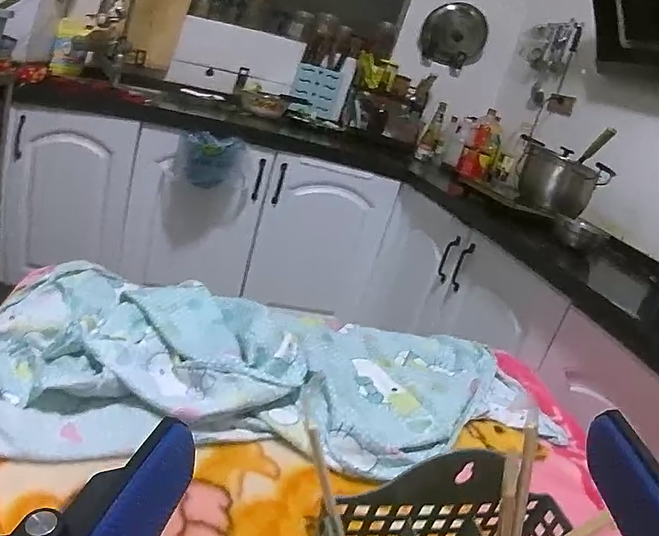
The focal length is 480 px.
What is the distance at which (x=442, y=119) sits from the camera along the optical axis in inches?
74.16

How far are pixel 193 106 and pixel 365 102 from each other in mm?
723

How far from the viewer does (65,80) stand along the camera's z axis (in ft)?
3.816

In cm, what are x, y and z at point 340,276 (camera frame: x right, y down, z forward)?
(3.4, 2.6, 157.1)

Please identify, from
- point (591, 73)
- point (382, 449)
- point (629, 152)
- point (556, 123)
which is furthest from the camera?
point (556, 123)

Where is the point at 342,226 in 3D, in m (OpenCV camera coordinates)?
(0.039, -0.128, 1.501)

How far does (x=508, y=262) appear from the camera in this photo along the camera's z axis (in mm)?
954

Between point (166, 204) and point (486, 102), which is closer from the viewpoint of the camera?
point (166, 204)

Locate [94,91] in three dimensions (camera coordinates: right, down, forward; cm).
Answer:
(-66.7, -49.4, 116.9)

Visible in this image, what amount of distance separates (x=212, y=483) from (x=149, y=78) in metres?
1.655

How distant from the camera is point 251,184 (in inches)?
54.53

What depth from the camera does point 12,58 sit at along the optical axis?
4.058 feet

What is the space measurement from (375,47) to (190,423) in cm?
178.3

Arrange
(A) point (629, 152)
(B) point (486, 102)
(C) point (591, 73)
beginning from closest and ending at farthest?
1. (A) point (629, 152)
2. (C) point (591, 73)
3. (B) point (486, 102)

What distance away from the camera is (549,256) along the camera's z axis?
32.82 inches

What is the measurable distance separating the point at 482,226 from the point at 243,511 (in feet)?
2.836

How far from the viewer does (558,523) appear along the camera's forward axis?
0.274 metres

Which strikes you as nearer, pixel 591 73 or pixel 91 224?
pixel 91 224

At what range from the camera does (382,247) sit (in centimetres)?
155.2

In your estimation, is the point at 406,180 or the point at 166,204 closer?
the point at 166,204

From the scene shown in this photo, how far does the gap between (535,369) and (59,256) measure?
1.333m

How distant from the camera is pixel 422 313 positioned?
1.263 metres

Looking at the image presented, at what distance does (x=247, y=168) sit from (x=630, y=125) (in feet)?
3.950
